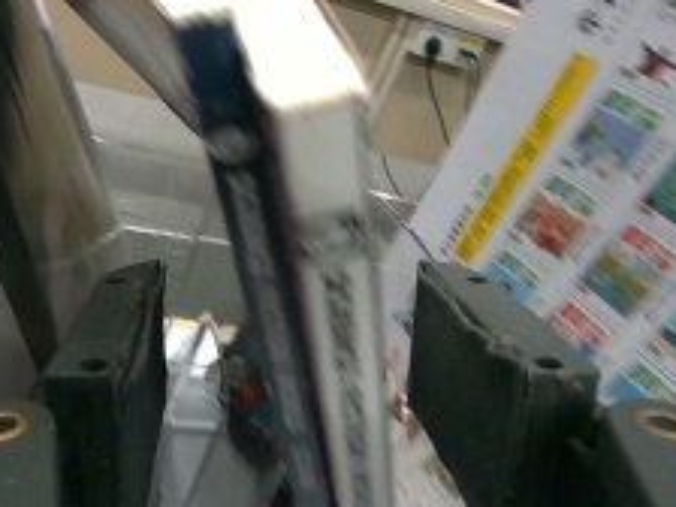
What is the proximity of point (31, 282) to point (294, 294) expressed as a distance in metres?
0.080

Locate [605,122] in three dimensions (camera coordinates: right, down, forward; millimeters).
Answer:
(94, -47, 252)

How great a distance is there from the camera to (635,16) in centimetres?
23.9

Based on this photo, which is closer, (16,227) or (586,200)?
(16,227)

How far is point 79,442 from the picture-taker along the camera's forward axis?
6.8 cm

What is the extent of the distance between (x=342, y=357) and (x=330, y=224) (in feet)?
0.057

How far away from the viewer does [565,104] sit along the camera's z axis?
258mm

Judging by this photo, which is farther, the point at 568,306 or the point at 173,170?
the point at 173,170

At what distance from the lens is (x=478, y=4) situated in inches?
63.10

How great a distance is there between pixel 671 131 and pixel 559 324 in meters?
0.079

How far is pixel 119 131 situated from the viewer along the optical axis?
196.4cm

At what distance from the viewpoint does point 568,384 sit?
0.249ft

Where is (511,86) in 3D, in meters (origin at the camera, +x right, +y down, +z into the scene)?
(0.066, -0.065, 0.268)

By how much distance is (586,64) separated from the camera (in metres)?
0.251

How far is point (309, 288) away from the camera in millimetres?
67

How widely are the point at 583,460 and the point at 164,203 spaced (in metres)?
1.757

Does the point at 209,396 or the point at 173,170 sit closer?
the point at 209,396

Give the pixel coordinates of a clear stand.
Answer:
[203, 505]
